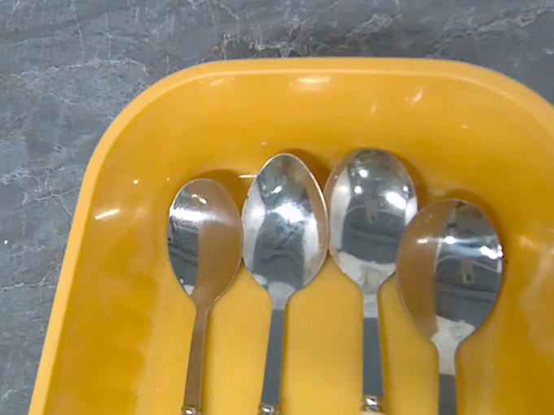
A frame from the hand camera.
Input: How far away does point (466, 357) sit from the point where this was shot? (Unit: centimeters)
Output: Approximately 21.6 centimeters.
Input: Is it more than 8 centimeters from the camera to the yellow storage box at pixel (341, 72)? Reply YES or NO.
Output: YES
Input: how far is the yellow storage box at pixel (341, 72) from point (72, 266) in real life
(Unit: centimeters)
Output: Somewhere around 11.2 centimeters.
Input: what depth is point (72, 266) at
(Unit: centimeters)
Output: About 18.4 centimeters from the camera.
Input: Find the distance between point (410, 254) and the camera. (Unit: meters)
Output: It's roughly 0.218 meters from the lens.
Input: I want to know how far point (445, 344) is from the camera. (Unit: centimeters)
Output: That's 21.6 centimeters.
